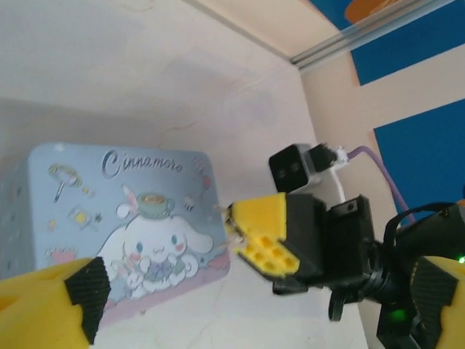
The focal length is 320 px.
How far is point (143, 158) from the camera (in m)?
0.276
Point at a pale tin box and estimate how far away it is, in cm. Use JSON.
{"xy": [133, 207], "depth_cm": 25.6}
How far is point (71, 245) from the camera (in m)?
0.211
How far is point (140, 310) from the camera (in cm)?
23.6
